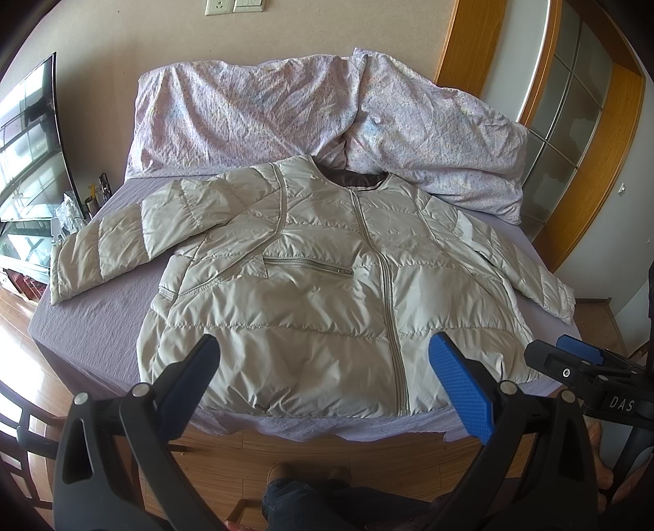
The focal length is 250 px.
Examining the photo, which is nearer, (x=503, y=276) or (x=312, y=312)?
(x=312, y=312)

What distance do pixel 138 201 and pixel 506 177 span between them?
98.3 cm

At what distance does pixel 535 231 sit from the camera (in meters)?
1.244

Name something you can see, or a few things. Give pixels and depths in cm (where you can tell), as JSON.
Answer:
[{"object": "crumpled floral duvet", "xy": [327, 114], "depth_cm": 51.1}, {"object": "pale beige puffer jacket", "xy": [327, 286], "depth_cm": 30.7}, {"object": "lilac bed sheet", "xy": [90, 319]}, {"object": "television", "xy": [25, 163]}]

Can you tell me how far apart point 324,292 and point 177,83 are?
61.3 cm

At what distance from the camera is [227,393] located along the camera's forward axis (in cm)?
19.0

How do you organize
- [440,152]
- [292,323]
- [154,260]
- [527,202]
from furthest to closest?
[527,202]
[440,152]
[154,260]
[292,323]

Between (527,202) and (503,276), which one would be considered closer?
(503,276)

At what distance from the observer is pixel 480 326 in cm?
30.5

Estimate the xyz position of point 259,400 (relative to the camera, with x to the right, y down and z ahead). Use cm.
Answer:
(-5.8, 11.7, 19.3)

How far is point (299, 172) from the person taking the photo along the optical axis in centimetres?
50.9

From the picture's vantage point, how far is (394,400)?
234mm

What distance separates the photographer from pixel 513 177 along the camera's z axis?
594 millimetres

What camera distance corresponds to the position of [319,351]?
0.796 ft

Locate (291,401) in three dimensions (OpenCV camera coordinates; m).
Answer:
(-0.030, 0.120, 0.202)

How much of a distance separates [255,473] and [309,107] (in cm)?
115.2

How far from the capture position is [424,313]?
29.4 cm

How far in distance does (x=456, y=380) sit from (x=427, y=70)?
77.7cm
